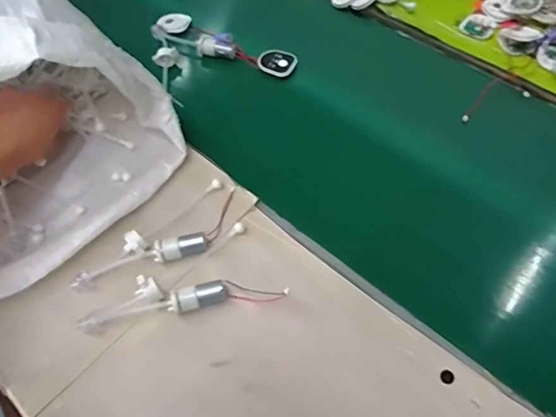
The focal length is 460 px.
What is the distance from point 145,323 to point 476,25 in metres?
0.682

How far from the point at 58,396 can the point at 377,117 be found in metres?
0.535

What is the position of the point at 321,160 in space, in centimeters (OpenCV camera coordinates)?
(6.4, -7.1, 68.3)

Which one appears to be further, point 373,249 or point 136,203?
point 373,249

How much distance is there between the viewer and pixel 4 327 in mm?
516

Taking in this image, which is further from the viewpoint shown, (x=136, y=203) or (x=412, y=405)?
(x=136, y=203)

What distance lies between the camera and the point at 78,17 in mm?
547

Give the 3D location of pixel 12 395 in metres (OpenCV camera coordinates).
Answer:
(-0.286, 0.201, 0.491)

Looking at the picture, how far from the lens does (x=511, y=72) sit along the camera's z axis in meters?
0.698

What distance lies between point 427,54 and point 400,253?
1.055 ft

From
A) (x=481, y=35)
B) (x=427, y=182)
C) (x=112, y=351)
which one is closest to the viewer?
(x=112, y=351)

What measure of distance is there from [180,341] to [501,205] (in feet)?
1.481

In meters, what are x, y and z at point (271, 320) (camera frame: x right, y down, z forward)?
(-0.008, 0.122, 0.498)

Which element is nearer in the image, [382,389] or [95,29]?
[382,389]

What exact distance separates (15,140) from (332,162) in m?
0.413

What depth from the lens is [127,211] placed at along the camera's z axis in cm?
58.5

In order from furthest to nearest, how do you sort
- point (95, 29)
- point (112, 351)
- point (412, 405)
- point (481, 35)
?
point (481, 35)
point (95, 29)
point (112, 351)
point (412, 405)

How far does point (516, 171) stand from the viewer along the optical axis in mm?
621

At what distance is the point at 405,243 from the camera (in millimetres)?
662

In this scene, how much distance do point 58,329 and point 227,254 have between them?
0.687ft

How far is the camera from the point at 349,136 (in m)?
0.676

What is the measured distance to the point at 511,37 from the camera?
729 mm

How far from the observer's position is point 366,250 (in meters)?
0.672
